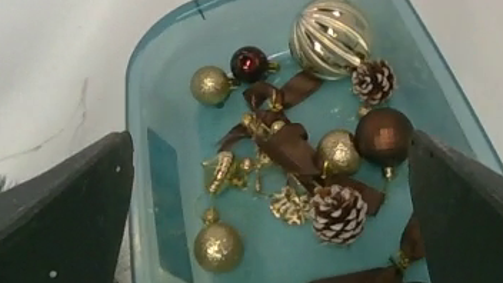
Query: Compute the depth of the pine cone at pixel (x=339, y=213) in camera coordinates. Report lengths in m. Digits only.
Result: 0.400
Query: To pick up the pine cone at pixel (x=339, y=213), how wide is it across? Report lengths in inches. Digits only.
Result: 1.5
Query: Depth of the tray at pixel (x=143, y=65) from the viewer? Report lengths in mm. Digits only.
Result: 502
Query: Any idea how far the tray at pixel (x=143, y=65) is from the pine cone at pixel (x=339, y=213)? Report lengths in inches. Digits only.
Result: 8.7
